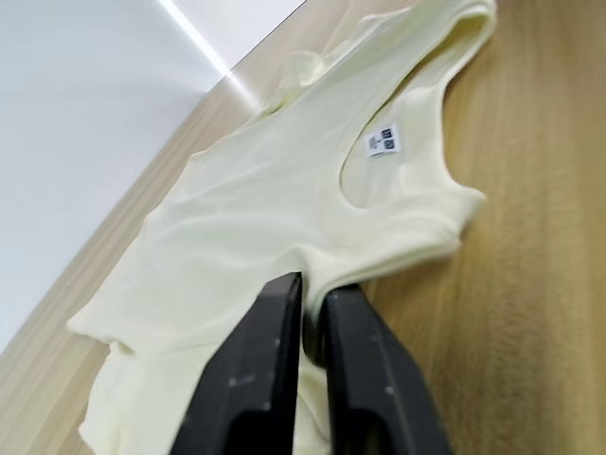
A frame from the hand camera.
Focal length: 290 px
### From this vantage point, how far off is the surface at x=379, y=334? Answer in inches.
2.5 in

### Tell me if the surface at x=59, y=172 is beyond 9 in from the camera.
Yes

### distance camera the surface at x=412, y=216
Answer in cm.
12.2 cm

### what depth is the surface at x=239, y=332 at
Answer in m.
0.067 m

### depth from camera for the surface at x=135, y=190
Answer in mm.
598 mm

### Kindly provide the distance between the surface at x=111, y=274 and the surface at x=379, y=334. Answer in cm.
38.9 cm

